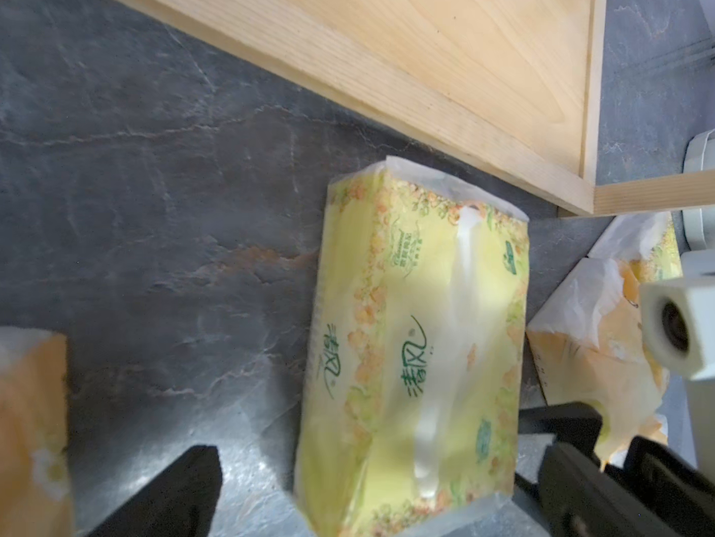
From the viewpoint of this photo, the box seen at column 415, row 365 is 12.5 cm away.
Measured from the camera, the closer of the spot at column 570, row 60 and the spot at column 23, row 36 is the spot at column 23, row 36.
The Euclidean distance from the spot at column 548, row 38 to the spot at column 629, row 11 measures 22.6 cm.
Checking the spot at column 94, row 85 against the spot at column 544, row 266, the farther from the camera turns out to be the spot at column 544, row 266.
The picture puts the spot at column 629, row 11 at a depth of 32.5 cm.
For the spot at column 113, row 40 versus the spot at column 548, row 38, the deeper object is the spot at column 548, row 38.
